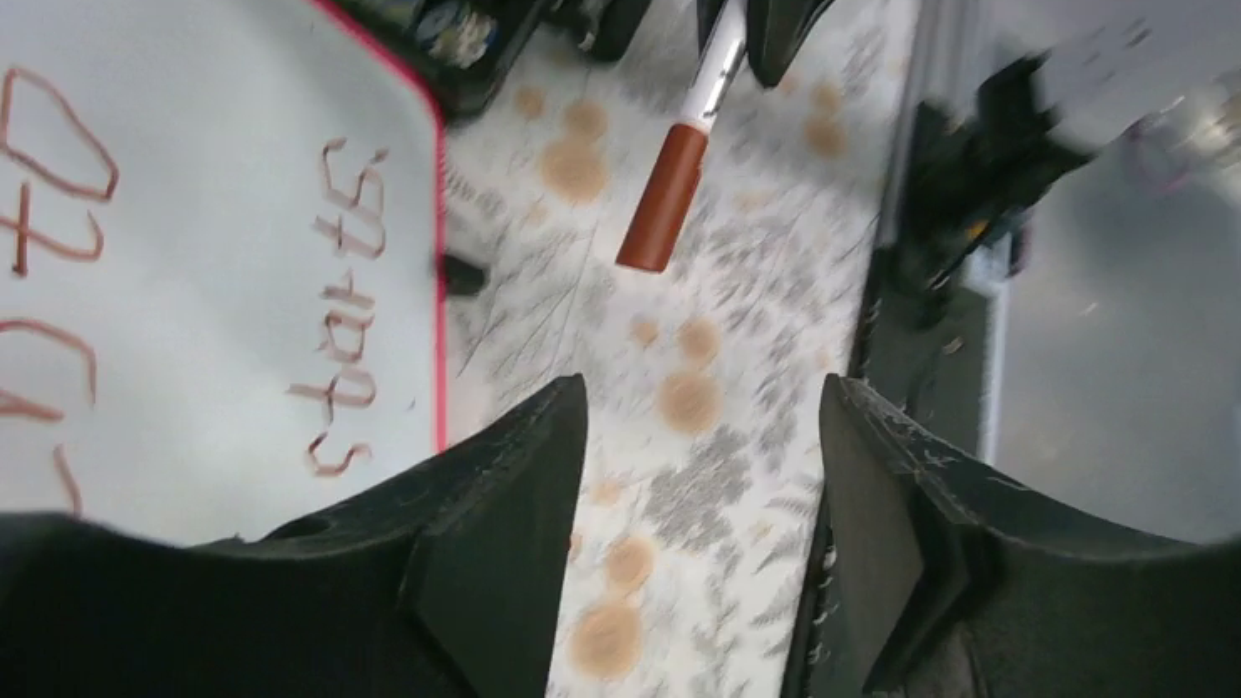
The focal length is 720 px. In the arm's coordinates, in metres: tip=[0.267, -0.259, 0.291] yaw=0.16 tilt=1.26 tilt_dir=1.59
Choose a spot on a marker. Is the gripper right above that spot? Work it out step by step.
Marker: pixel (672, 183)
Where the gripper would land: (507, 504)
Gap right in the image ≈ 0.000 m
Gap up in the image ≈ 0.060 m
Image right, in the arm's axes = (cos(yaw), sin(yaw)) = (cos(0.16), sin(0.16)) = (0.987, 0.159)
Image up, in the arm's axes = (-sin(yaw), cos(yaw)) = (-0.159, 0.987)
Move = gap right × image right + gap up × image up = 0.000 × (0.987, 0.159) + 0.060 × (-0.159, 0.987) = (-0.010, 0.059) m
Goal = tip + move = (0.267, -0.259) + (-0.010, 0.059) = (0.257, -0.200) m
Distance to move = √((-0.010)² + 0.059²) = 0.060 m
Lined up (within 0.02 m)? 0.060 ≥ 0.02, so no
